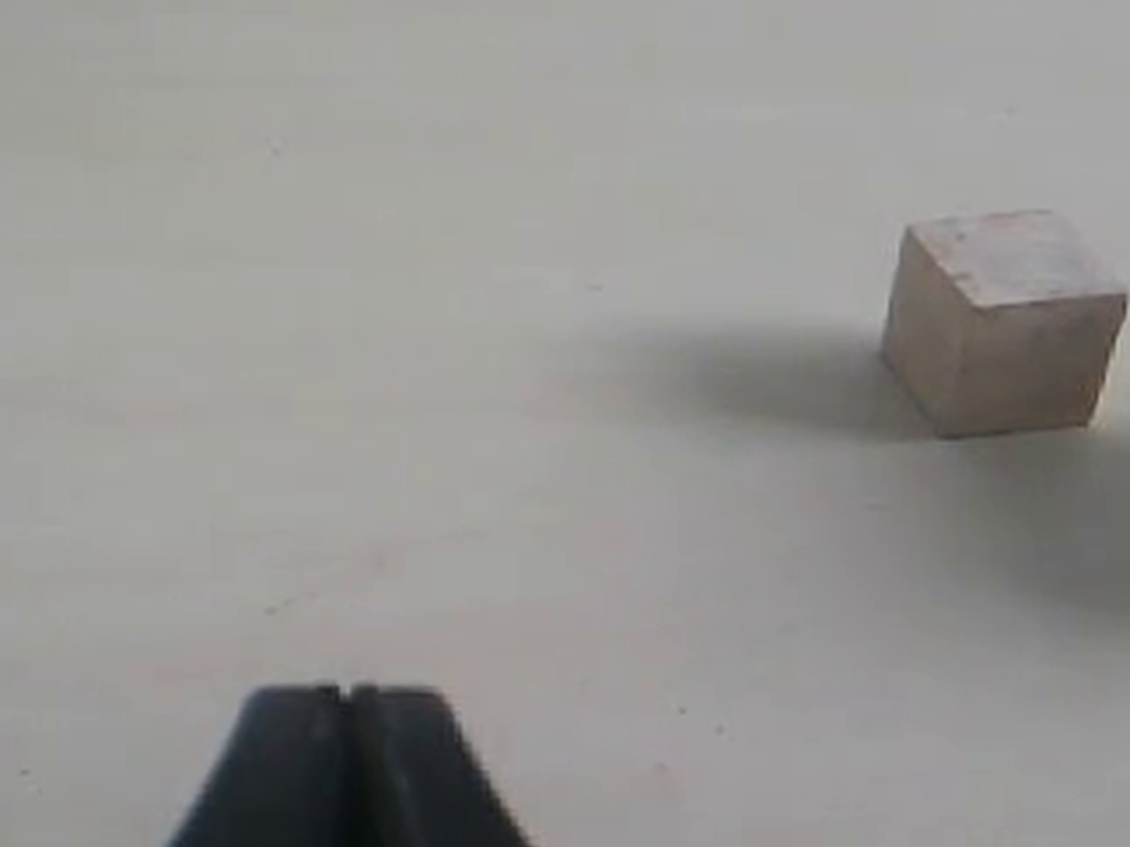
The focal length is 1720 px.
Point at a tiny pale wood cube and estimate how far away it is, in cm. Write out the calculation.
Pixel: (1005, 313)
Edge pixels: (998, 214), (1015, 430)
Span in the image = sqrt((1015 - 998)^2 + (430 - 214)^2) = 217 px
Real span ≈ 5.4 cm
Depth = focal length * real span / span in the image = 1720 * 5.4 / 217 = 42.8 cm
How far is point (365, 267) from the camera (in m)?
0.49
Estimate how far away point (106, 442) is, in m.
0.43
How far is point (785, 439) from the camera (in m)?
0.43
